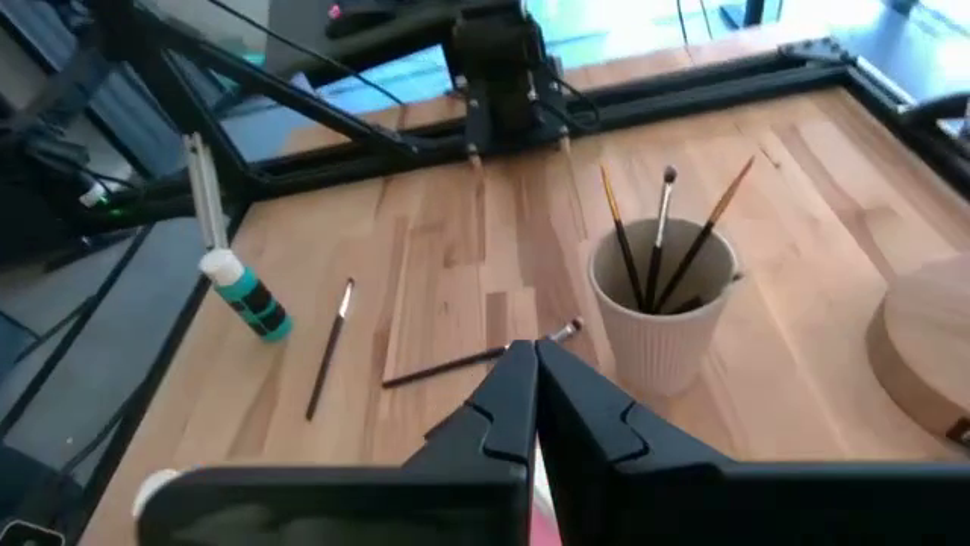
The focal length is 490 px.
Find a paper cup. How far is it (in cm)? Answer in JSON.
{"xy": [658, 342], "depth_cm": 28.0}
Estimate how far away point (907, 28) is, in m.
2.098
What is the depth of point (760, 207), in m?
0.445
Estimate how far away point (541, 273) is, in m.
0.449
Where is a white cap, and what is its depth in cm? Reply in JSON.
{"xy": [220, 264], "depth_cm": 40.0}
